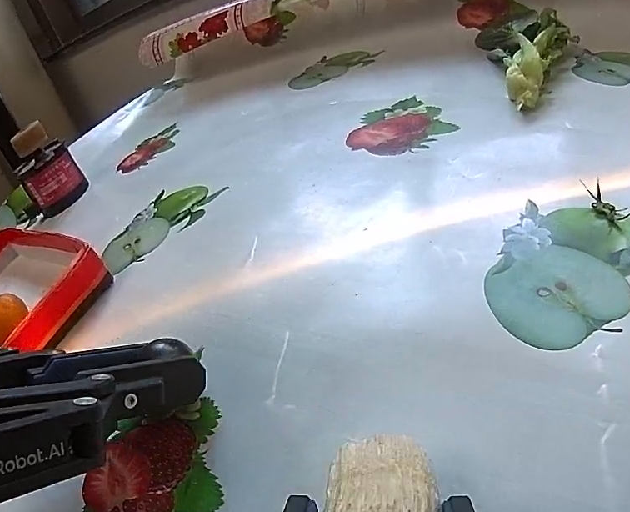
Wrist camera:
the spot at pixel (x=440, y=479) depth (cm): 14.3
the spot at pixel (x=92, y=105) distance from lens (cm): 201.1
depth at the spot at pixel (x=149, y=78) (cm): 180.3
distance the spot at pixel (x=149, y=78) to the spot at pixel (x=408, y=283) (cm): 186.0
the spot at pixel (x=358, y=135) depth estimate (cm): 34.7
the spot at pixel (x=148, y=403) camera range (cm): 17.0
